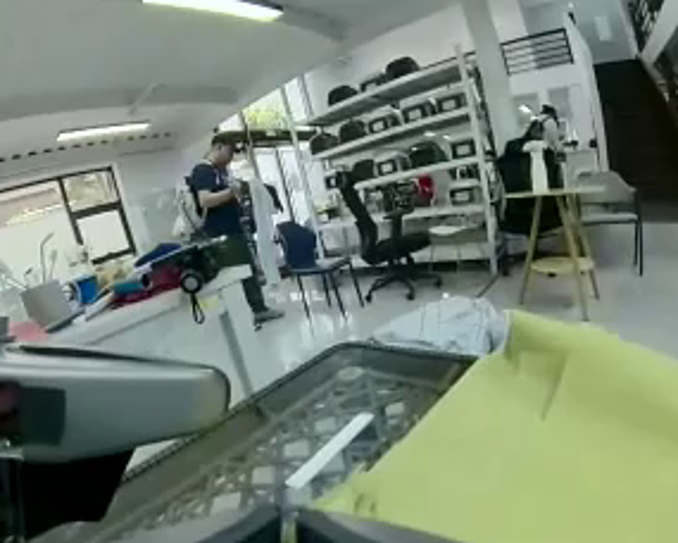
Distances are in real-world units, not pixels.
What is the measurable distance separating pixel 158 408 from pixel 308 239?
113.91 inches

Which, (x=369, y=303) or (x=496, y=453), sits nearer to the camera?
(x=496, y=453)

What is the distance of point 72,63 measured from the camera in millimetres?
2637

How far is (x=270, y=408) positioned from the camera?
0.355m

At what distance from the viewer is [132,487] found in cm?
24.4

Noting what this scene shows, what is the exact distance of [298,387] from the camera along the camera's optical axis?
391mm

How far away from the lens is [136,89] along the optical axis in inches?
145.60

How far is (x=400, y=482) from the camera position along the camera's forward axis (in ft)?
0.681

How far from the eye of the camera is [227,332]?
0.706 meters

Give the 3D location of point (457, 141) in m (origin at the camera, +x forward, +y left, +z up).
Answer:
(3.192, -1.067, 1.175)

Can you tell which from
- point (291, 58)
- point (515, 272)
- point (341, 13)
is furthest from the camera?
point (291, 58)

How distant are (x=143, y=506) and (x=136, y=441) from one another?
0.644 feet

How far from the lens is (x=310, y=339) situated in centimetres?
242.6

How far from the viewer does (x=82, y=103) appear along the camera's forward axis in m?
3.244

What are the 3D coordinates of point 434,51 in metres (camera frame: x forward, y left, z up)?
(6.462, -1.832, 4.172)

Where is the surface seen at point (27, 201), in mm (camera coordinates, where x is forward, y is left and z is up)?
(3981, 4259, 1177)

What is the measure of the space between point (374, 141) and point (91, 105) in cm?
305.3

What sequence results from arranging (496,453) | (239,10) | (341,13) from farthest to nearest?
(341,13)
(239,10)
(496,453)

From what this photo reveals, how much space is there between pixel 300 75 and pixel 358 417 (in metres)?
4.839

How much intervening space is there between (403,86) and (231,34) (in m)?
1.755

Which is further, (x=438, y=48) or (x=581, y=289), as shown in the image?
(x=438, y=48)

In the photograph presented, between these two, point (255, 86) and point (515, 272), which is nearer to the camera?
point (515, 272)

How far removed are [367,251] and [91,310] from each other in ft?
8.362
